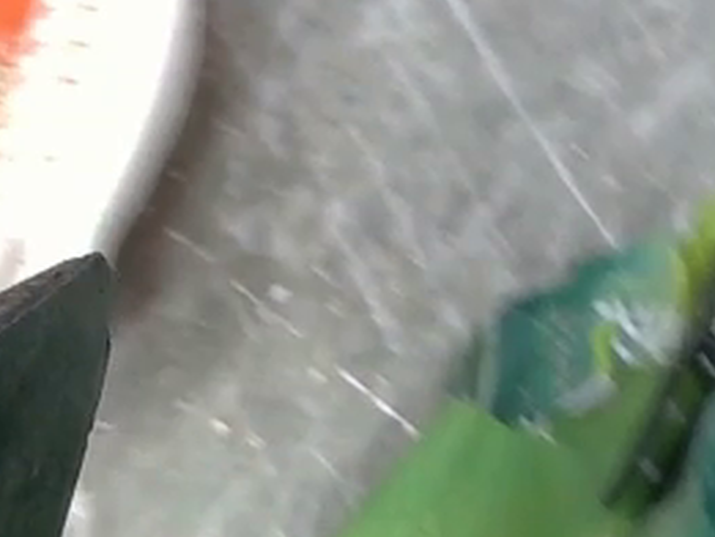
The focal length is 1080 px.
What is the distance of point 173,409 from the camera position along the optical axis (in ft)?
1.570

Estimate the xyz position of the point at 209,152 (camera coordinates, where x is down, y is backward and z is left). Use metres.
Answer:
(-0.056, -0.514, 0.069)

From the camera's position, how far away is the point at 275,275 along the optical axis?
49.1 cm

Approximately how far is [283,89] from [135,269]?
110 millimetres

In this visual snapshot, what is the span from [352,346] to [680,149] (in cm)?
17.5

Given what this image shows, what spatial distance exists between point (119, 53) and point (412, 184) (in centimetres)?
15.0

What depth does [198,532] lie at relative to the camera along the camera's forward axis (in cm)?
46.1

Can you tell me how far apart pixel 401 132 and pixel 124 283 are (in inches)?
5.64

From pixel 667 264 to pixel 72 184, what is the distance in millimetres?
210

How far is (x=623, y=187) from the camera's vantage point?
18.94 inches

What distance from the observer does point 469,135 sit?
49.9cm

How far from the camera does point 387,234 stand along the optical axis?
0.490 metres

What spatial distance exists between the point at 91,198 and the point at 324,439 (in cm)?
14.6

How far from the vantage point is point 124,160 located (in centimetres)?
39.5

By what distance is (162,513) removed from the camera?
0.466 m

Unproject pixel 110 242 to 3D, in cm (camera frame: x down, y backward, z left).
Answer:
(-1.0, -40.0, 8.8)

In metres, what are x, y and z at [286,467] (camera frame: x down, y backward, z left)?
(0.082, -0.464, 0.029)

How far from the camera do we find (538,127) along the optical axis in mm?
496
